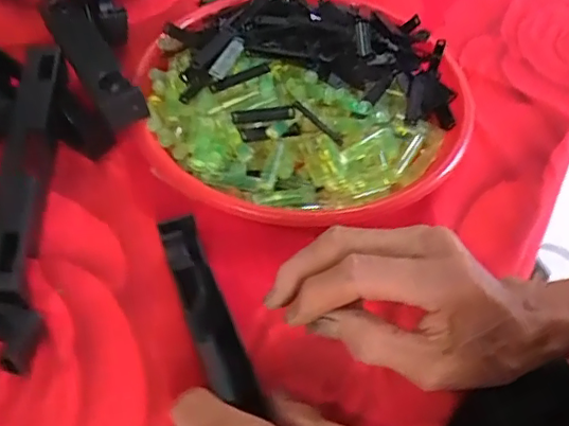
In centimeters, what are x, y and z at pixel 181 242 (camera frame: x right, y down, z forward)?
(-6.2, 1.8, 37.0)

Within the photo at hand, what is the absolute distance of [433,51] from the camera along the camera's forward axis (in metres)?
0.498

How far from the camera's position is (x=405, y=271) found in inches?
10.53

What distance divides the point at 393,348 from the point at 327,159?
0.586 feet

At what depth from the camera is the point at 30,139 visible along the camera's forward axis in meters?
0.422

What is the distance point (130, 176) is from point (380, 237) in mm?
204

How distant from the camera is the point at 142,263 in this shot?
390mm

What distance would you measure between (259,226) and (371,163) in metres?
0.101

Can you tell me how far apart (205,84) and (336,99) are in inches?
3.82

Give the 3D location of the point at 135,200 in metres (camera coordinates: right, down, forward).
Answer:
(-0.100, -0.008, 0.411)

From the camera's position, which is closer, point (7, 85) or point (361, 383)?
point (361, 383)

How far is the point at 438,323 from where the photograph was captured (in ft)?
0.920

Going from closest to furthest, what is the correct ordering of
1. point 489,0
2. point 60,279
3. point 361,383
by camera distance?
1. point 361,383
2. point 60,279
3. point 489,0

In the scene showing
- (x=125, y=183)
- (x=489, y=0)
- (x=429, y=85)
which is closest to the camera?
(x=125, y=183)

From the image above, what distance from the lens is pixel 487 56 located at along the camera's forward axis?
1.803 ft

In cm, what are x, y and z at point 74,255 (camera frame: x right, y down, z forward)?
(-13.2, 2.7, 38.9)

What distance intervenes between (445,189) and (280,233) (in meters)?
0.124

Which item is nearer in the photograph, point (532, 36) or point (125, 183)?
point (125, 183)

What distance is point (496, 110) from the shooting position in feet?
1.590

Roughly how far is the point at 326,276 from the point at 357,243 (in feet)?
0.070

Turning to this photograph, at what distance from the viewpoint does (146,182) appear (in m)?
0.413

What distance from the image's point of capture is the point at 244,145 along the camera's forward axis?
1.380ft
